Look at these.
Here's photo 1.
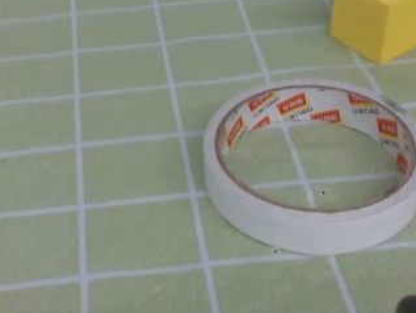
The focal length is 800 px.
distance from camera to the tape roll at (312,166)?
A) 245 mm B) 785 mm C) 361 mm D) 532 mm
C

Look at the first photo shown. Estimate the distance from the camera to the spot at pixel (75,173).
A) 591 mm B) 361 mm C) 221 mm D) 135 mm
B

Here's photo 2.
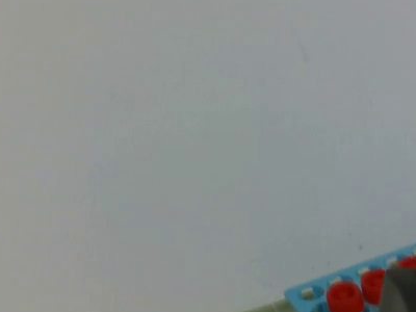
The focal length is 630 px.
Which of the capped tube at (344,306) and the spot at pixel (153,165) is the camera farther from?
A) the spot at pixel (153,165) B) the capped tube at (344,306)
A

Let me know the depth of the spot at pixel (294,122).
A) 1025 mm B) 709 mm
B

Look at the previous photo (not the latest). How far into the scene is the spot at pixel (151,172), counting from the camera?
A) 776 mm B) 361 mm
B

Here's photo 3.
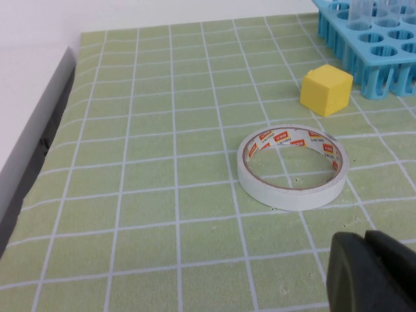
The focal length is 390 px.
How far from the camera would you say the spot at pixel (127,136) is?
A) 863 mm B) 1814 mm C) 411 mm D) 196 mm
C

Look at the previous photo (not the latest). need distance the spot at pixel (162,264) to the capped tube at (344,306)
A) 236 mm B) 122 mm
A

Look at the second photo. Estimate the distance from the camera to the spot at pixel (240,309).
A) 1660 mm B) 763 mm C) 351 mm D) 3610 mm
B

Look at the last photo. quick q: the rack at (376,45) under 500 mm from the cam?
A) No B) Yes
B

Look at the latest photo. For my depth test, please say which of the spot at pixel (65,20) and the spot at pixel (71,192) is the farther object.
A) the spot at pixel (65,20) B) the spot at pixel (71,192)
A

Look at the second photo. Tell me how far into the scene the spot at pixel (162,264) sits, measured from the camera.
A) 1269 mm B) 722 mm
B

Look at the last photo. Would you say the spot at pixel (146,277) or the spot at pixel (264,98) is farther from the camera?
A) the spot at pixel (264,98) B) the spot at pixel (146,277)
A

